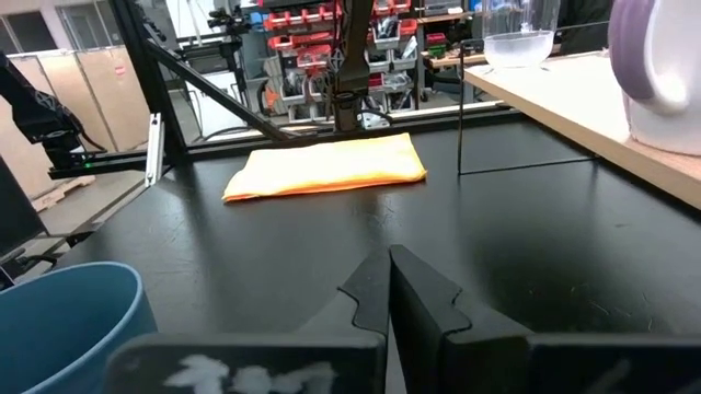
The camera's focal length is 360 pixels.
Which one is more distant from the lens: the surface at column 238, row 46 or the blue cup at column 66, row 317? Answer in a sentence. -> Of the two, the surface at column 238, row 46 and the blue cup at column 66, row 317, the farther is the surface at column 238, row 46.
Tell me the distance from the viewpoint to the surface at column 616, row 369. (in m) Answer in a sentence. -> Looking through the camera, the surface at column 616, row 369 is about 0.035 m away.
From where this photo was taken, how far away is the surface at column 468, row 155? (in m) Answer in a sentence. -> Looking through the camera, the surface at column 468, row 155 is about 0.566 m away.
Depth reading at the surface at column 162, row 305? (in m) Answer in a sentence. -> From the viewpoint of this photo, the surface at column 162, row 305 is 0.331 m away.
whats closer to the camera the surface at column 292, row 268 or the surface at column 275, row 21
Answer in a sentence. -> Of the surface at column 292, row 268 and the surface at column 275, row 21, the camera is closer to the surface at column 292, row 268.
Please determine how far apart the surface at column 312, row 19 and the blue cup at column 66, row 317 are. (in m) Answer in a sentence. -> A string stretched from the surface at column 312, row 19 to the blue cup at column 66, row 317 would measure 2.174 m.
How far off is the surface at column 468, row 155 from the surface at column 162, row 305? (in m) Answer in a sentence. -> The direct distance between the surface at column 162, row 305 and the surface at column 468, row 155 works out to 0.465 m.
